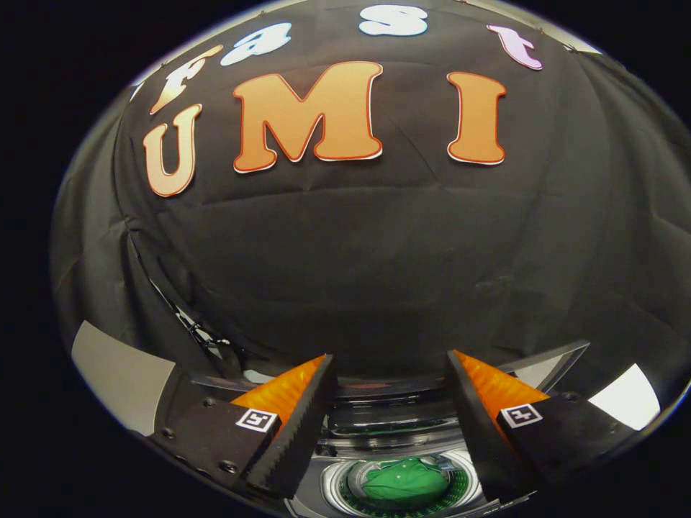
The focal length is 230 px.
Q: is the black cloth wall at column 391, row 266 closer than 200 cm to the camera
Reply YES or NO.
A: YES
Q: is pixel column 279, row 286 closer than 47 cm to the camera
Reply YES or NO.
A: NO
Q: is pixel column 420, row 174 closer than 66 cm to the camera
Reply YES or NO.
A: YES
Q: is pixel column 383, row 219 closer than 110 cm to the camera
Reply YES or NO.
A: YES
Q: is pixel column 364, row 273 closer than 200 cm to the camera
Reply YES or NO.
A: YES
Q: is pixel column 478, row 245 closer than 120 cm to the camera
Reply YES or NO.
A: YES
